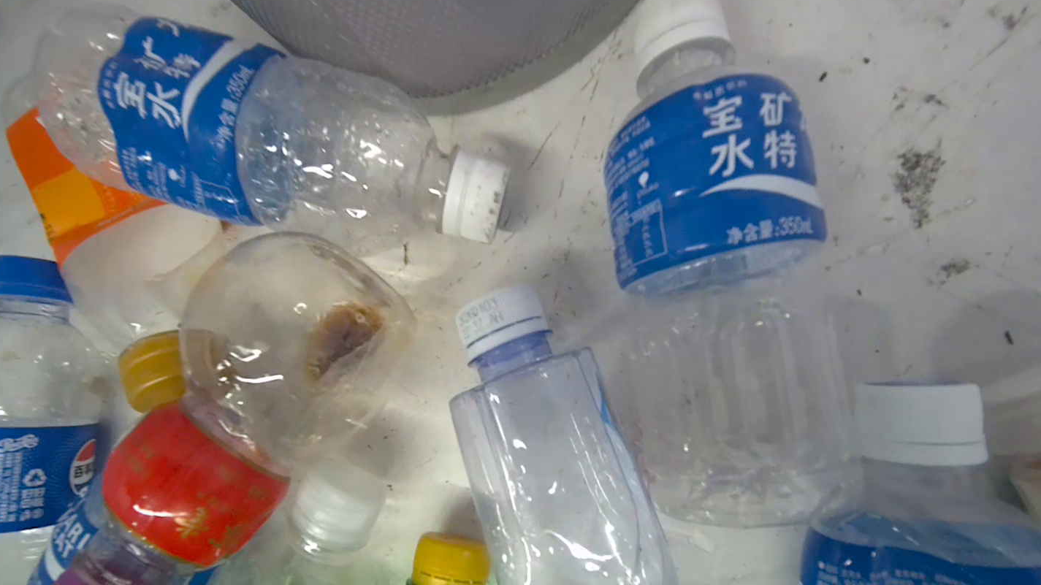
Query: The dropped bottle seen at (212, 123) is not as close as the blue-labelled bottle seen at (587, 580) to which side edge of the photo, right or left?
Result: right
Query: To pan the camera from the dropped bottle seen at (212, 123) toward the blue-labelled bottle seen at (587, 580), which way should it not turn, left or right?
Result: left
